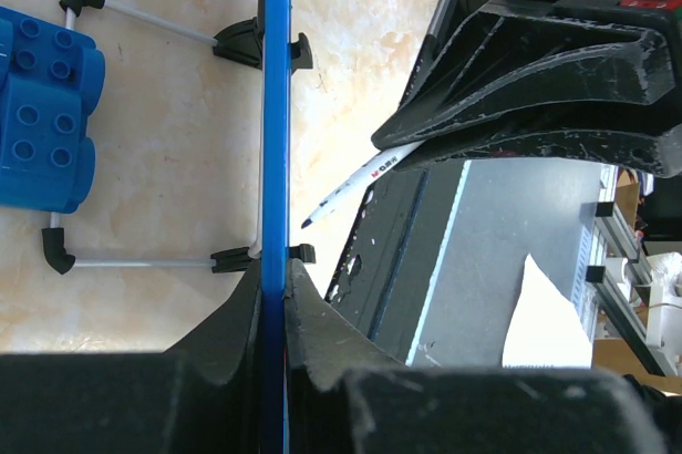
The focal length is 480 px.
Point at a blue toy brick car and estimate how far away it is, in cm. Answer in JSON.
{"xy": [38, 62], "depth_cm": 22.9}
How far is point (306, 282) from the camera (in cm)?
12.3
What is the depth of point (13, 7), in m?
0.246
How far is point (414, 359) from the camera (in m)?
0.452
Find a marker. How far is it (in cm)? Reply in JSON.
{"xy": [390, 156], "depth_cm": 23.9}
